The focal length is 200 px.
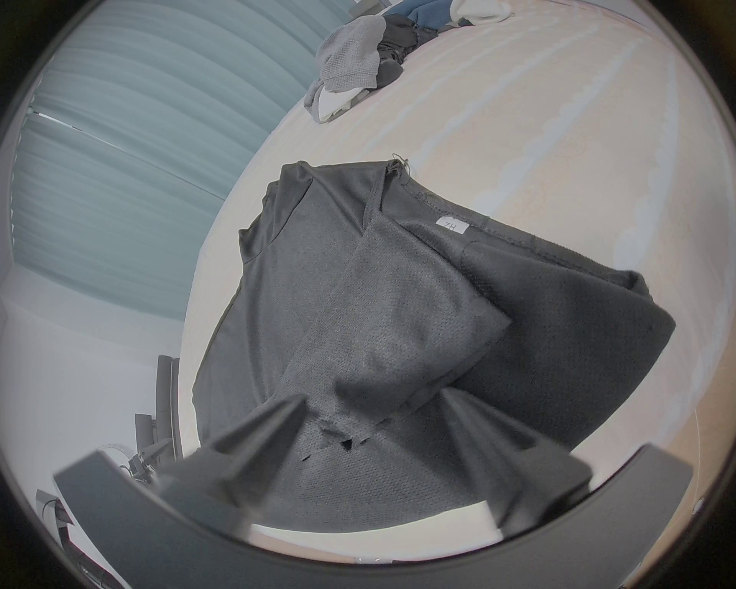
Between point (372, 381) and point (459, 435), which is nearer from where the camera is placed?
point (459, 435)

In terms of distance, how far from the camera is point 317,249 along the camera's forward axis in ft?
0.581

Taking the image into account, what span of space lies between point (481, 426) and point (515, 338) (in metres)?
0.037

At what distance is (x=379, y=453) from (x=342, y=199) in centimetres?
18.1

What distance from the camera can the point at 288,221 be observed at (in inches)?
9.16

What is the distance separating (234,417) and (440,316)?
0.904ft

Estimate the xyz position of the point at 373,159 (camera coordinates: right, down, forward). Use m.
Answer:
(0.006, -0.134, 0.175)

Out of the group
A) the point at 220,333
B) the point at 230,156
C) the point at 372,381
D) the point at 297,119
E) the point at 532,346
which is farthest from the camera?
the point at 230,156

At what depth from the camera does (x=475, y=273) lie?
0.085m

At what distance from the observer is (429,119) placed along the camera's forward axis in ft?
0.479

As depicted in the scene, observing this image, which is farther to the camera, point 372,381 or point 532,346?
point 372,381

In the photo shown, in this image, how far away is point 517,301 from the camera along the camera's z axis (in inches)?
2.78

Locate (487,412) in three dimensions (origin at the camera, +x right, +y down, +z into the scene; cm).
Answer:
(4.8, 4.7, 6.5)

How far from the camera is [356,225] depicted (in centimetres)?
15.1

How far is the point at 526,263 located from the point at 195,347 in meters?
0.742

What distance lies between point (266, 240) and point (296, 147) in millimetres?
256

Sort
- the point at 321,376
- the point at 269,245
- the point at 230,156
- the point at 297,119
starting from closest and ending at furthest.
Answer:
the point at 321,376 < the point at 269,245 < the point at 297,119 < the point at 230,156

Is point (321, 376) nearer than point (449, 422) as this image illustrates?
No

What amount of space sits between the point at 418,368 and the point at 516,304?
51mm

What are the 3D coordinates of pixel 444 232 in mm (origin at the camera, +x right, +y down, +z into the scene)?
(40, -33, 98)

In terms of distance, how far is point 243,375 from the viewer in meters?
0.204

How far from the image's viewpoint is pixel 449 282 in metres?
0.090

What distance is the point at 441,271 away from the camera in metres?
0.094
